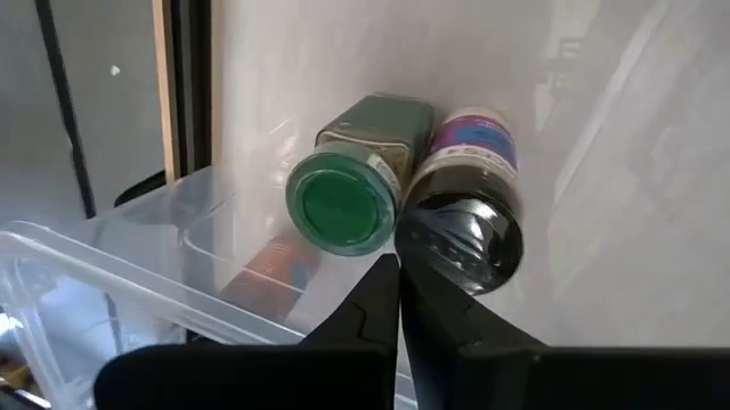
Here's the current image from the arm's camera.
Question: How wide do my fingers need to spread to hold the green-lidded spice jar at [348, 180] (millimetres)? Return JSON.
Answer: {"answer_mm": 36}

Question: How far does the camera sit from the green-lidded spice jar at [348, 180] (millimetres)? Return JSON.
Answer: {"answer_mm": 132}

Question: Roughly how far is the green lid at [340, 203] from the green-lidded spice jar at [348, 180] in the actual scene (millimetres)? Return JSON.
Answer: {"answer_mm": 10}

